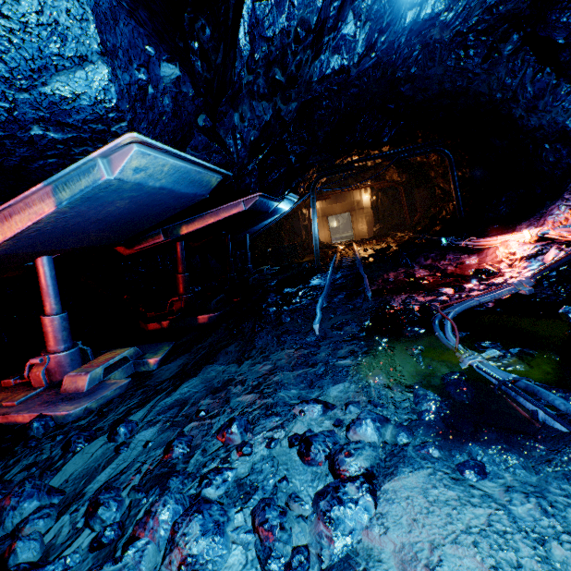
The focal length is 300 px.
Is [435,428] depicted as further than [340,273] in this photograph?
No

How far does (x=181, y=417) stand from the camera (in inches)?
102

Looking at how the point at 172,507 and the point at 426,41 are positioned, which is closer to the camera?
the point at 172,507

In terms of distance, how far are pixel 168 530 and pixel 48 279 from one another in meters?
3.20

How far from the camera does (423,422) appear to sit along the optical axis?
2.06 meters

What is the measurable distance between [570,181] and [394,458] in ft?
25.5

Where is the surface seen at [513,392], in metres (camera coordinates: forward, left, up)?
(2.22, -1.69, -0.79)

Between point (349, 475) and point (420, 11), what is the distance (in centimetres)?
432

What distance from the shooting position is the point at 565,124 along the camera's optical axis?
602 cm

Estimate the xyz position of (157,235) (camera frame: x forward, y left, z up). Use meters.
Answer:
(5.28, 2.30, 0.90)

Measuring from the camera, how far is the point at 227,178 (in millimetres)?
4413

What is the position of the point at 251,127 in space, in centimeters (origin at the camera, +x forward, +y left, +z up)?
(404, 46, 215)

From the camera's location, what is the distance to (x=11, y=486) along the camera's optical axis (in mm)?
2028

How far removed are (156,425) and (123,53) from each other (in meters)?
2.77

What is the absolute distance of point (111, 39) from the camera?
1767 millimetres

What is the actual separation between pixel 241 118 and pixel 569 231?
5090 mm

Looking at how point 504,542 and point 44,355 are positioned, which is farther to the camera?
point 44,355

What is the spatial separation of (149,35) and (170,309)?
544cm

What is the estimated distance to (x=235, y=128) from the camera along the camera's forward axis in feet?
13.2

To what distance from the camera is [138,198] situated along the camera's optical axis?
2791mm

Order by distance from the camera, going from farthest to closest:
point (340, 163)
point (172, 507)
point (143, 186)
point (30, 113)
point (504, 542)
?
point (340, 163), point (143, 186), point (30, 113), point (172, 507), point (504, 542)

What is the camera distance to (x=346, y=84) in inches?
250

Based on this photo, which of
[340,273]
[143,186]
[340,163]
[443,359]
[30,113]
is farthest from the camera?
[340,163]
